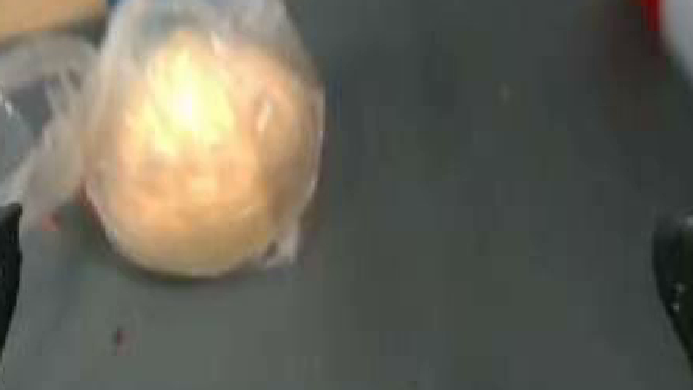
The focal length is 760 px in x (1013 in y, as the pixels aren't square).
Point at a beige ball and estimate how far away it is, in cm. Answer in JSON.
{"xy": [202, 180], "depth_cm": 25.2}
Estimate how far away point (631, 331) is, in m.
0.206
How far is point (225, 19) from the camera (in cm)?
27.2
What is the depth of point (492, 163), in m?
0.275
